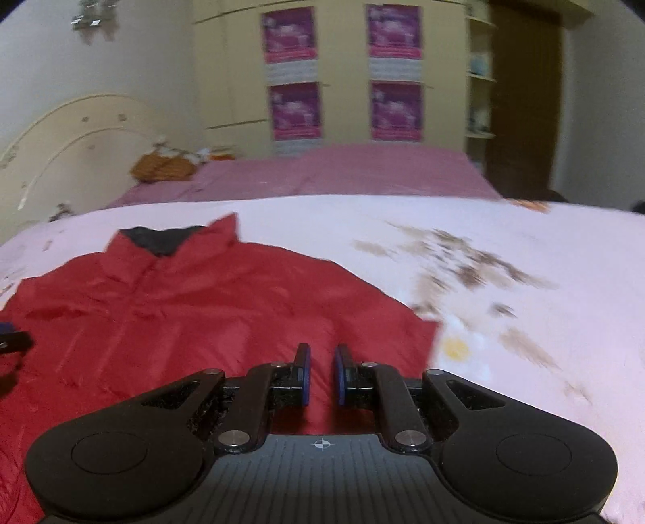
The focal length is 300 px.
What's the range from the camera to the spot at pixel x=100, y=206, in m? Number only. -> 1.15
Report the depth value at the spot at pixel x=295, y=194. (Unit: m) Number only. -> 1.17
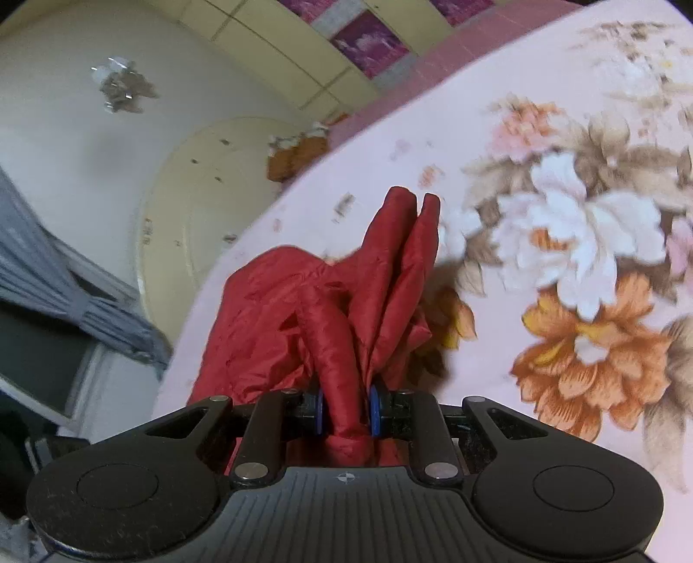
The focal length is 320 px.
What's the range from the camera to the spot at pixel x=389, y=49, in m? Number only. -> 1.72
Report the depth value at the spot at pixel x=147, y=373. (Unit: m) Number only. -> 0.99
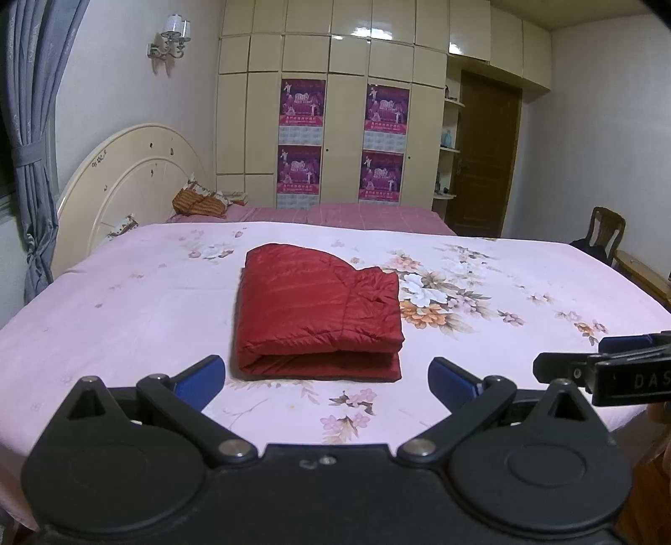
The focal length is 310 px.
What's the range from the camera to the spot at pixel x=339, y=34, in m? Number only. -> 2.02
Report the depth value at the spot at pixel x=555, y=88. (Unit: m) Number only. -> 2.07
